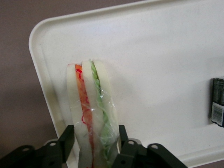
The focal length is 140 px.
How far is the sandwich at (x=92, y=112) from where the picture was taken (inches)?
5.5
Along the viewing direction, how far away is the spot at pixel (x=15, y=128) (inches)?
7.9
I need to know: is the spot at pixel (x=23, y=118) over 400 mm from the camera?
no
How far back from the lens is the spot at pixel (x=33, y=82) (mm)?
189
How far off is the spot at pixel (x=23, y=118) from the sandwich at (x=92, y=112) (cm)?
12.5
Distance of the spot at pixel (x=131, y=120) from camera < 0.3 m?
yes
